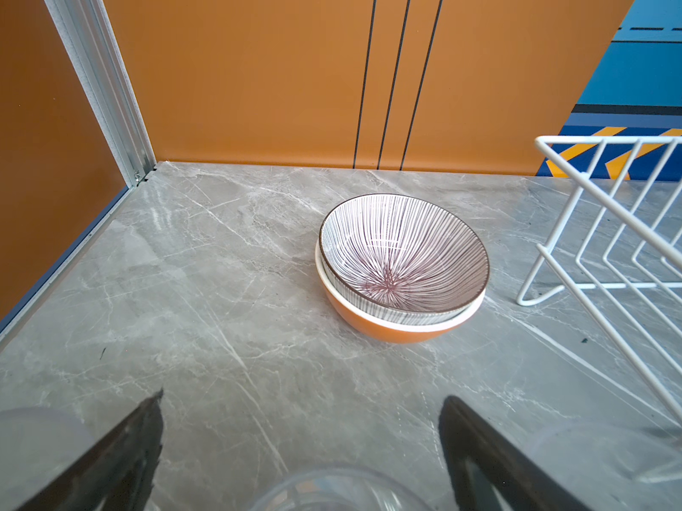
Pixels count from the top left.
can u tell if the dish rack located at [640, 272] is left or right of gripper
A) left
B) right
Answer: B
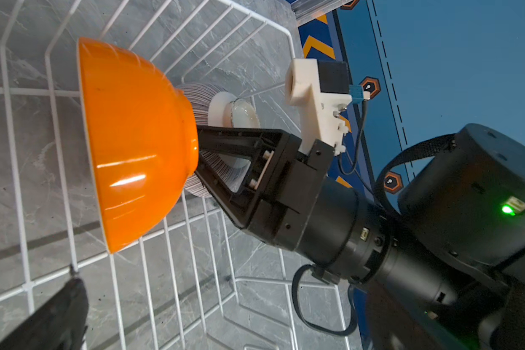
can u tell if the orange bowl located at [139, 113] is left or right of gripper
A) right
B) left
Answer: B
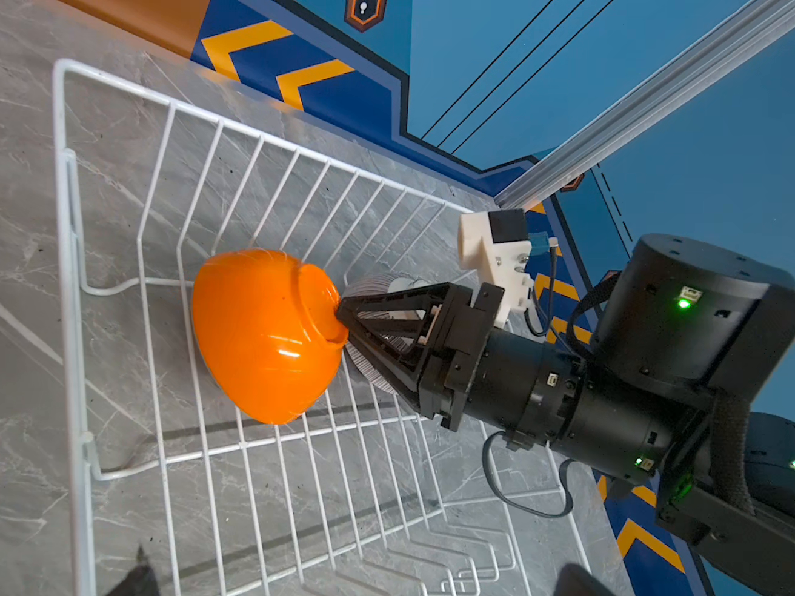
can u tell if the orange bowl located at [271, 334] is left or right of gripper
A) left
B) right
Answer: A
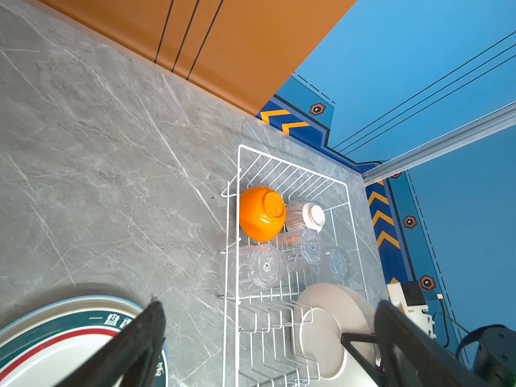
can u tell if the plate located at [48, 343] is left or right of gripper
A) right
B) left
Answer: B
